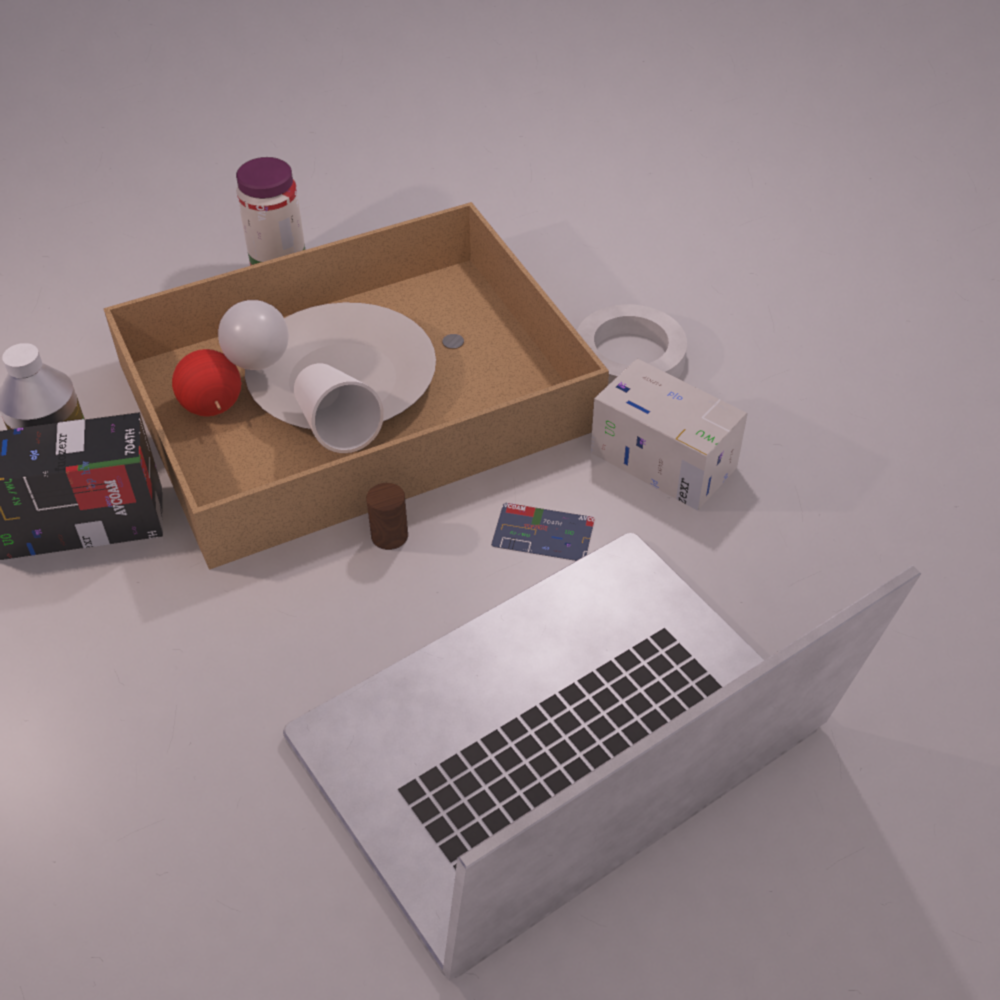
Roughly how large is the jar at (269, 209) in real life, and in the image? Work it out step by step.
Real span ≈ 10.1 cm
Edge pixels: (260, 157), (278, 256)
Span in pixels = sqrt((278 - 260)^2 + (256 - 157)^2) = 101 px
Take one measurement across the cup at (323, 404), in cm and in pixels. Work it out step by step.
Real span ≈ 9.1 cm
Edge pixels: (294, 389), (377, 432)
Span in pixels = sqrt((377 - 294)^2 + (432 - 389)^2) = 93 px
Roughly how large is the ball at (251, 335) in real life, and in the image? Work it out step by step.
Real span ≈ 6.5 cm
Edge pixels: (218, 335), (288, 335)
Span in pixels = 288 - 218 = 70 px
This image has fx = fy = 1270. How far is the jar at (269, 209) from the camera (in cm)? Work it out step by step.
Distance = focal length * real span / span in pixels = 1270 * 10.1 / 101 = 127.0 cm
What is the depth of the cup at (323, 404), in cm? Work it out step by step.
Distance = focal length * real span / span in pixels = 1270 * 9.1 / 93 = 124.3 cm
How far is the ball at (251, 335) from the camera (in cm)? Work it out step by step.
Distance = focal length * real span / span in pixels = 1270 * 6.5 / 70 = 117.9 cm
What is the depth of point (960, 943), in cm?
89.7
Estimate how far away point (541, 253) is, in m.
1.429
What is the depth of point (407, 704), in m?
1.017
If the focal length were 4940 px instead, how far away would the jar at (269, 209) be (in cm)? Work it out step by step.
Distance = focal length * real span / span in pixels = 4940 * 10.1 / 101 = 494.0 cm
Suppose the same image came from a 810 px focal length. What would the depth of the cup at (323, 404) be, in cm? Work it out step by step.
Distance = focal length * real span / span in pixels = 810 * 9.1 / 93 = 79.3 cm
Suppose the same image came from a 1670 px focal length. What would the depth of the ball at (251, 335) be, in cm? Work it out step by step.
Distance = focal length * real span / span in pixels = 1670 * 6.5 / 70 = 155.1 cm
